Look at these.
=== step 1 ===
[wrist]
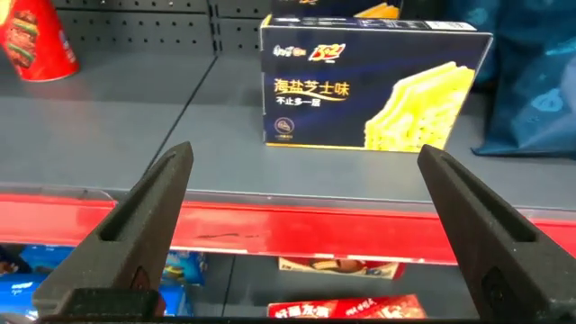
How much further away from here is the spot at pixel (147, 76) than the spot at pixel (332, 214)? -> Something like 0.161 meters.
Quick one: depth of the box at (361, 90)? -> That's 0.237 meters.
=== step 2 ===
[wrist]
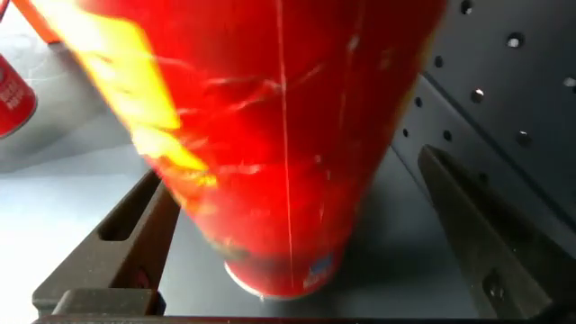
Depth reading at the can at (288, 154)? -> 0.049 meters, roughly.
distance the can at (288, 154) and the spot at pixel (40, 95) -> I'd say 0.274 meters.
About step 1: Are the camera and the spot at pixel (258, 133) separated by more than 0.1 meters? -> yes
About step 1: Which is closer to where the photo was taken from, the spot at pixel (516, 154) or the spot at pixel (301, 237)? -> The spot at pixel (301, 237) is in front.
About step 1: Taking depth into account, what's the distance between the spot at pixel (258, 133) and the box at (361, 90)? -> Around 0.108 meters, point to point.
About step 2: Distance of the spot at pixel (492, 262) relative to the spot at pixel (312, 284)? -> Close to 0.074 meters.
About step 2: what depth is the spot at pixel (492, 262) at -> Close to 0.078 meters.
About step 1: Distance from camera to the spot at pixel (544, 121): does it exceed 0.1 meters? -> yes
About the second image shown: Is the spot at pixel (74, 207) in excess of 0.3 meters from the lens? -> no
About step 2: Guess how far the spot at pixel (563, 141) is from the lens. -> Roughly 0.094 meters from the viewpoint.
